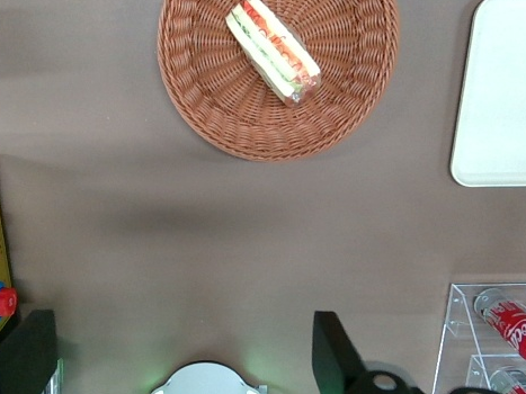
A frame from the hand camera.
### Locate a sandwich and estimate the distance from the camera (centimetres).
275,48, 49.2 centimetres

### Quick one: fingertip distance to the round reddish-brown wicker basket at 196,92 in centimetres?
44.5 centimetres

